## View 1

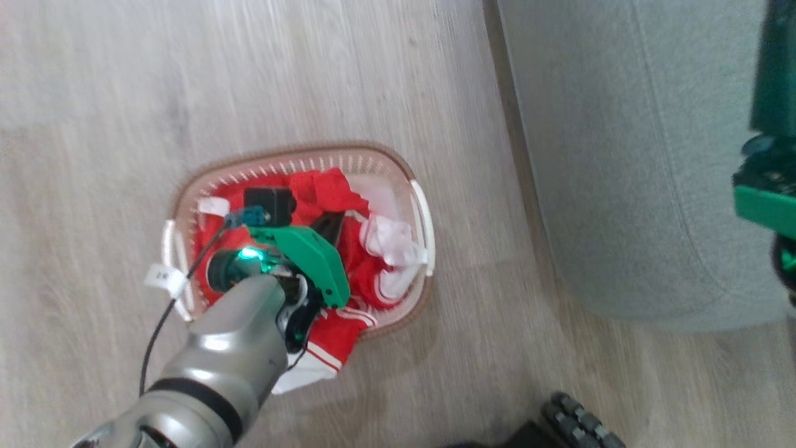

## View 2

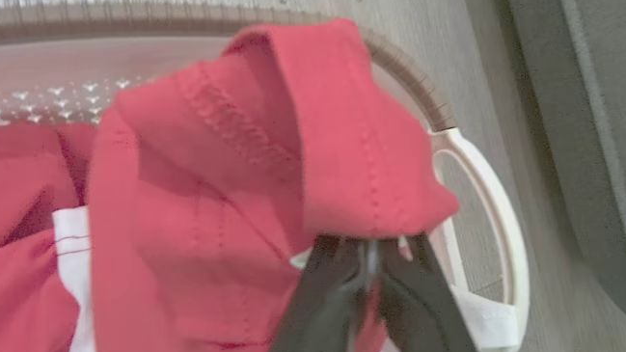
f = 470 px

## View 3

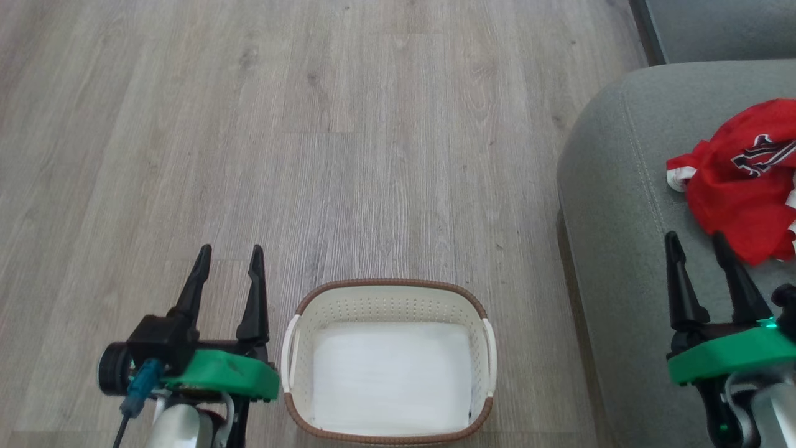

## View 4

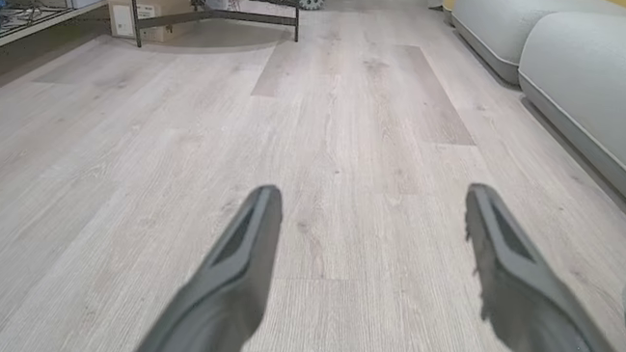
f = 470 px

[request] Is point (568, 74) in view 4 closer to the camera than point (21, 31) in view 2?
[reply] nope
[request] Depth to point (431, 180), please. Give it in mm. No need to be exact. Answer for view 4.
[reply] 1181 mm
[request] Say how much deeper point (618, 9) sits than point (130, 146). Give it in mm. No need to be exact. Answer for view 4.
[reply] 421 mm
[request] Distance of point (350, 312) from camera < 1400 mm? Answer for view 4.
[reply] yep
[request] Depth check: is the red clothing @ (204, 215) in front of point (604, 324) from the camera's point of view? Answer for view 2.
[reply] yep
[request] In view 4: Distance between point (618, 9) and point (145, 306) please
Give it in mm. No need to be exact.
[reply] 1978 mm
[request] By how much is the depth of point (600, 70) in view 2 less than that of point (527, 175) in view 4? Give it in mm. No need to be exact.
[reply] 928 mm
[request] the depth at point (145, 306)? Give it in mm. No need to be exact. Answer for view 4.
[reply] 821 mm
